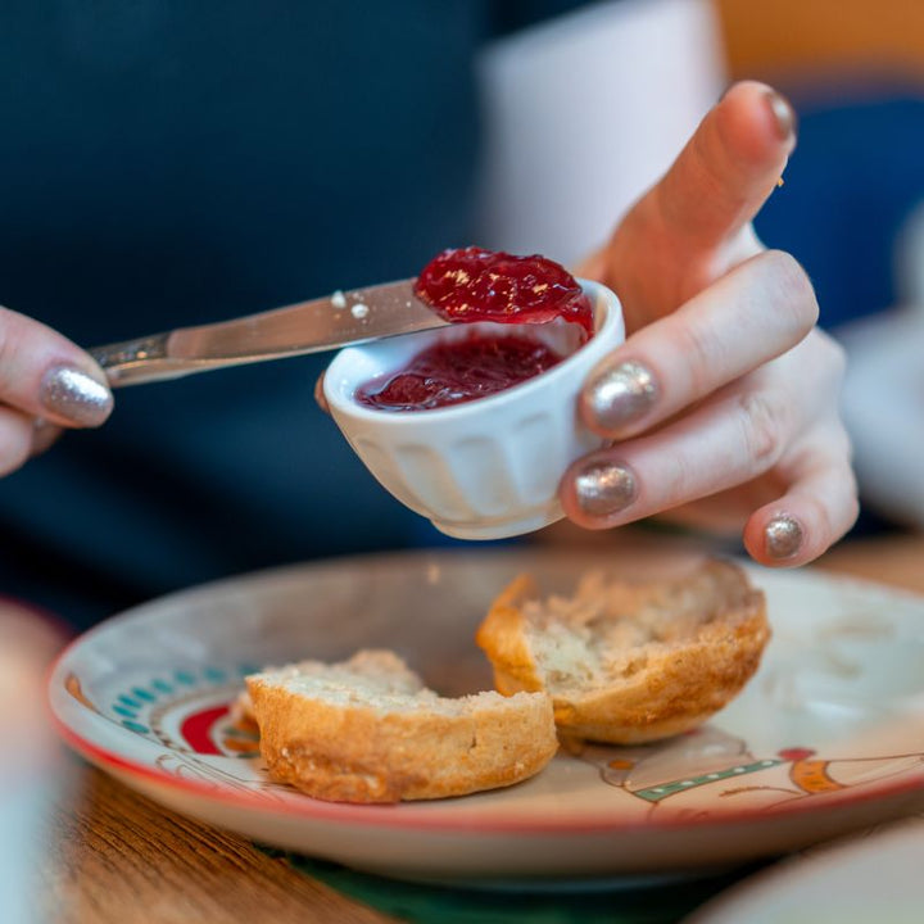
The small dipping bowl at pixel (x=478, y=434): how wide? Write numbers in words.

Six centimetres.

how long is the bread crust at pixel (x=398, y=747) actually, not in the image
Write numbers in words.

Seven centimetres.

